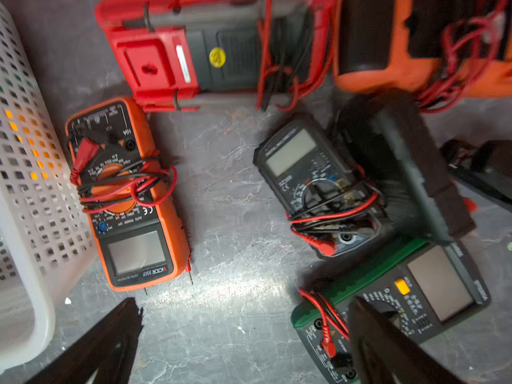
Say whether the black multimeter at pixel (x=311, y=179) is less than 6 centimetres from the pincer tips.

no

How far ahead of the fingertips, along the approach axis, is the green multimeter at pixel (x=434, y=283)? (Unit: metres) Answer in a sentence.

Looking down the gripper's axis, the fingertips are behind the green multimeter at pixel (x=434, y=283) by 0.078 metres.

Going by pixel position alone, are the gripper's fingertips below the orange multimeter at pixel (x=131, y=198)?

Yes.

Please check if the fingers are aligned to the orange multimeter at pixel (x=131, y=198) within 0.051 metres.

no

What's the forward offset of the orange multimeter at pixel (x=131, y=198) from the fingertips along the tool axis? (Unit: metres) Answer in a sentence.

Measured along the approach axis, the fingertips are short of the orange multimeter at pixel (x=131, y=198) by 0.109 metres.

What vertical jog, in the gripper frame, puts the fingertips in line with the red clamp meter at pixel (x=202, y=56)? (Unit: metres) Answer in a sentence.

In the tool frame, the vertical correction needed to align with the red clamp meter at pixel (x=202, y=56) is 0.098 metres up.

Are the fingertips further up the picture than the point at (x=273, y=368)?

Yes.

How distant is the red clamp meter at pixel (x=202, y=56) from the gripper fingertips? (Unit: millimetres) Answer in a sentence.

The red clamp meter at pixel (x=202, y=56) sits 164 millimetres from the gripper's fingertips.

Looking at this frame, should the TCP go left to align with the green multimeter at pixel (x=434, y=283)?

no

